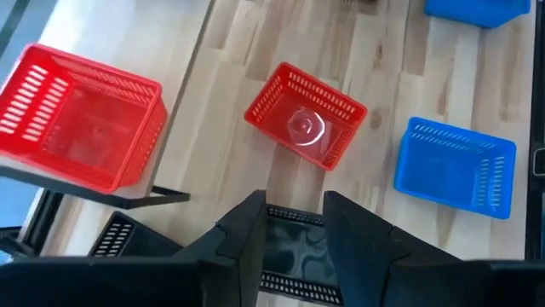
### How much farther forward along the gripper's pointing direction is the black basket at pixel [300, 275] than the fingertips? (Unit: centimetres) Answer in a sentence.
Looking down the gripper's axis, the fingertips are behind the black basket at pixel [300, 275] by 23.4 centimetres.

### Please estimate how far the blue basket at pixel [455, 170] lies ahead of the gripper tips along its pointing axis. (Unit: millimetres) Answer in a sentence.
Along the gripper's pointing direction, the blue basket at pixel [455, 170] lies ahead of the fingertips by 315 millimetres.

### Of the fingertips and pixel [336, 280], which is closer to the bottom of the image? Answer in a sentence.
Pixel [336, 280] is closer to the bottom edge than the fingertips.

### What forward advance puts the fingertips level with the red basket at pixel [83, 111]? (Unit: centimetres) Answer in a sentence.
The fingertips would draw level with the red basket at pixel [83, 111] after a forward move of 22.2 centimetres.

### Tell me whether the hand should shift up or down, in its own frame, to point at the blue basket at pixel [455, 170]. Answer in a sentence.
In the gripper's own frame, pointing straight at the blue basket at pixel [455, 170] requires the gripper to move down.

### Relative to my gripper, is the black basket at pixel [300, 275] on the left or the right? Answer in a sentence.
Aligning the TCP with the black basket at pixel [300, 275] requires a shift to the right.

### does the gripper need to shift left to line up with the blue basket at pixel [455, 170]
No.

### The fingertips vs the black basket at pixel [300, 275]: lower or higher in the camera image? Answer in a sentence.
In the camera image, the fingertips appear higher than the black basket at pixel [300, 275].

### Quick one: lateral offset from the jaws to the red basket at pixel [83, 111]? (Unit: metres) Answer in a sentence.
The lateral offset of the red basket at pixel [83, 111] from the gripper fingertips is 0.235 metres left.

